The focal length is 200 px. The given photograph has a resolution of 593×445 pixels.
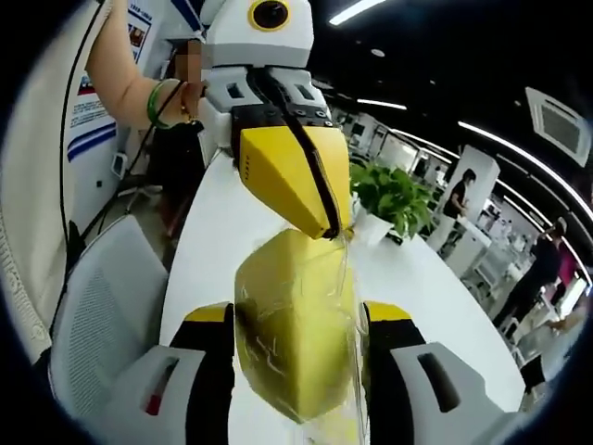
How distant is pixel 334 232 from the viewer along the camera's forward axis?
0.224 ft

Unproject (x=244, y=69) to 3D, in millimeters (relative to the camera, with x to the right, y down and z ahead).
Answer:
(-37, -104, 103)

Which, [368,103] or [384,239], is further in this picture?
[368,103]

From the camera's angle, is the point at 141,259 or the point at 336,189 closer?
the point at 336,189

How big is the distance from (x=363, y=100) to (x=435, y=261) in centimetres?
545.3

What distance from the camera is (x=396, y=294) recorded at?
0.53m

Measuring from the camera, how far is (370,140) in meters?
5.15

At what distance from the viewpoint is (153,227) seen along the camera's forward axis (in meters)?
1.37

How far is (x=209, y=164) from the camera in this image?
958mm

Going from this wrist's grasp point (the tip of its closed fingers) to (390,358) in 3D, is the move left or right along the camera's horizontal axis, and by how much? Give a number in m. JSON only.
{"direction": "right", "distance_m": 0.022}

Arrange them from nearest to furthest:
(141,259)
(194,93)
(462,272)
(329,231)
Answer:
(329,231)
(194,93)
(141,259)
(462,272)

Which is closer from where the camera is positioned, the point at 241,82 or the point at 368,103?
the point at 241,82

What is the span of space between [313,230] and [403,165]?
19.469 ft

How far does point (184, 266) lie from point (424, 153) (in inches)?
228.29

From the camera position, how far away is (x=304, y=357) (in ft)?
0.20

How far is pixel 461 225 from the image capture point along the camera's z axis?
223.8 cm

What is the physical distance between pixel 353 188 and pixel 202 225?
0.55 m

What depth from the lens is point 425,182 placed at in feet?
14.63

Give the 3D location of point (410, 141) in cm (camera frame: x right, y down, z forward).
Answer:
(315.5, -219.2, 455.1)

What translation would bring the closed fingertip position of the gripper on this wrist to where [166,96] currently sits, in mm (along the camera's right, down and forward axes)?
(-165, -198, 29)

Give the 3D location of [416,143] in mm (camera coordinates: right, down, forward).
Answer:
(3309, -2121, 4445)

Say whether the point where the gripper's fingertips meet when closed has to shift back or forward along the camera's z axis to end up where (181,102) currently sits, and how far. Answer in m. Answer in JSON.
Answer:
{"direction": "forward", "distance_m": 0.041}

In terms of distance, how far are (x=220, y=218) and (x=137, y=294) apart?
38.3cm

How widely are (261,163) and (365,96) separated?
19.681 feet

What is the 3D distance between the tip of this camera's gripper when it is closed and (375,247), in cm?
68.6

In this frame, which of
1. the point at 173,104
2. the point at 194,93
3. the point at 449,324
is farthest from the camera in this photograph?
the point at 449,324

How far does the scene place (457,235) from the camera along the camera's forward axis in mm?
2337
